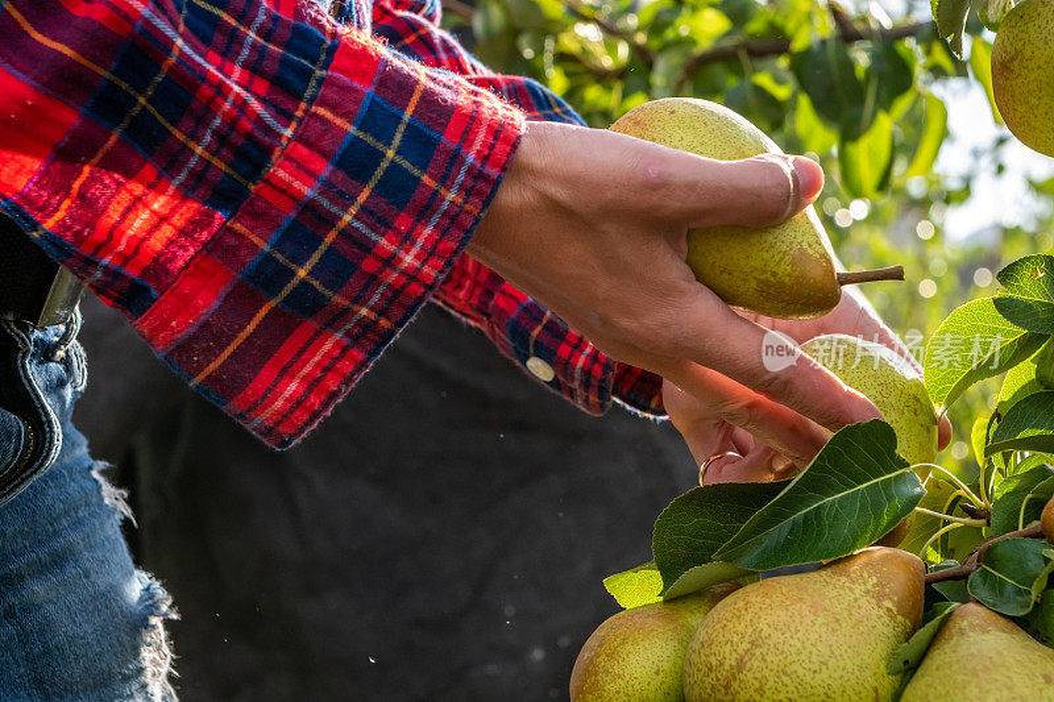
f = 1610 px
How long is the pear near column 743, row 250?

I make the pear near column 743, row 250 about 10.5 cm.

